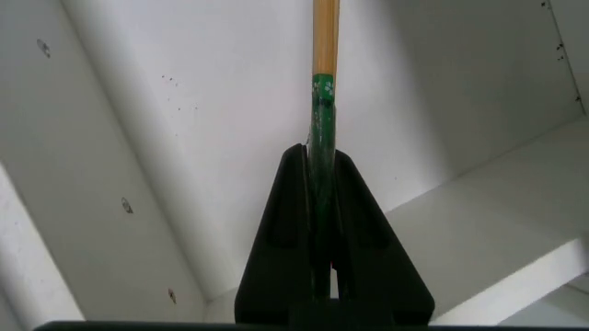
Could you estimate how far the surface at [273, 32] is from the camera?
approximately 25.6 centimeters

What is the distance between the camera and the surface at [583, 187]?
approximately 18.4 centimeters

Measure the straight-line distance from the surface at [530, 185] to the surface at [273, 32].
approximately 22.9 centimeters

Check which of the surface at [560, 267] and the surface at [560, 33] is farther from the camera.
the surface at [560, 33]

Would you say the surface at [456, 168] or the surface at [530, 185] is farther from the camera?
the surface at [456, 168]

How far does the camera sit from the surface at [352, 36]?
approximately 26.7 centimeters

Give me the direct distance from the surface at [352, 36] to the surface at [583, 187].
approximately 19.8 centimeters

